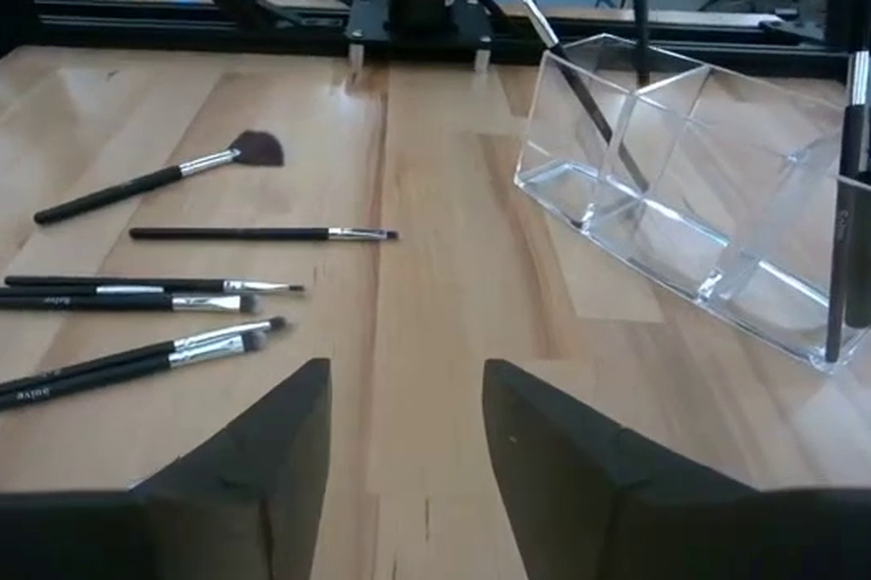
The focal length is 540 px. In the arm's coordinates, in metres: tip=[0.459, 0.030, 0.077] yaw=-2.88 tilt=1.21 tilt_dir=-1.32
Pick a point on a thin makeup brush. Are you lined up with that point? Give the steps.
Thin makeup brush: at (257, 149)
Spot straight below the gripper: (388, 563)
Offset right in the picture ≈ -0.078 m
Offset up in the picture ≈ 0.253 m
Picture right, in the arm's axes = (cos(yaw), sin(yaw)) = (cos(-2.88), sin(-2.88)) = (-0.966, -0.259)
Picture up, in the arm's axes = (-sin(yaw), cos(yaw)) = (0.259, -0.966)
Move = offset right * picture right + offset up * picture up = -0.078 * (-0.966, -0.259) + 0.253 * (0.259, -0.966) = (0.141, -0.224) m
Goal = tip + move = (0.459, 0.030) + (0.141, -0.224) = (0.600, -0.194) m
Distance to move = sqrt(0.141^2 + (-0.224)^2) = 0.265 m
Lined up (within 0.02 m)? 0.265 >= 0.02, so no
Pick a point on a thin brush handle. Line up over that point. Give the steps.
Thin brush handle: at (301, 235)
Spot straight below the gripper: (388, 563)
Offset right in the picture ≈ -0.042 m
Offset up in the picture ≈ 0.161 m
Picture right, in the arm's axes = (cos(yaw), sin(yaw)) = (cos(-2.88), sin(-2.88)) = (-0.966, -0.259)
Picture up, in the arm's axes = (-sin(yaw), cos(yaw)) = (0.259, -0.966)
Move = offset right * picture right + offset up * picture up = -0.042 * (-0.966, -0.259) + 0.161 * (0.259, -0.966) = (0.082, -0.145) m
Goal = tip + move = (0.459, 0.030) + (0.082, -0.145) = (0.541, -0.115) m
Distance to move = sqrt(0.082^2 + (-0.145)^2) = 0.167 m
Already lined up (within 0.02 m)? 0.167 >= 0.02, so no
